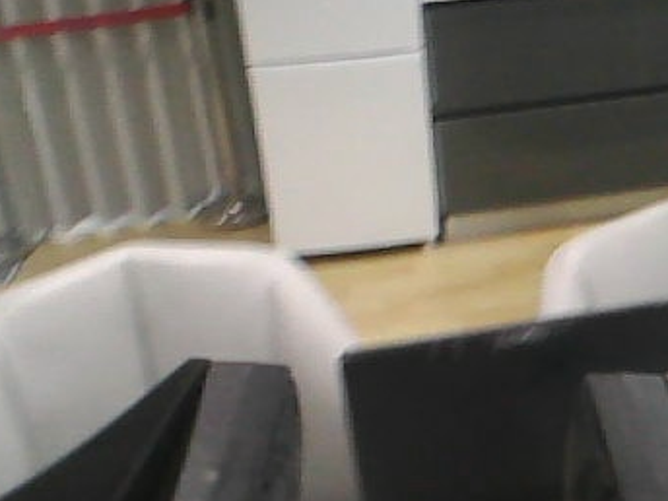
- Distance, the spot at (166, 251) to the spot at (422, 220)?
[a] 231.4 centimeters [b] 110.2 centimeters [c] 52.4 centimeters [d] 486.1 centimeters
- [a] 231.4 centimeters
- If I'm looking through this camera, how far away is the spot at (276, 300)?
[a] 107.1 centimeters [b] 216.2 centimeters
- [a] 107.1 centimeters
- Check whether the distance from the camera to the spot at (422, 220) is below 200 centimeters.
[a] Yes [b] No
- [b] No
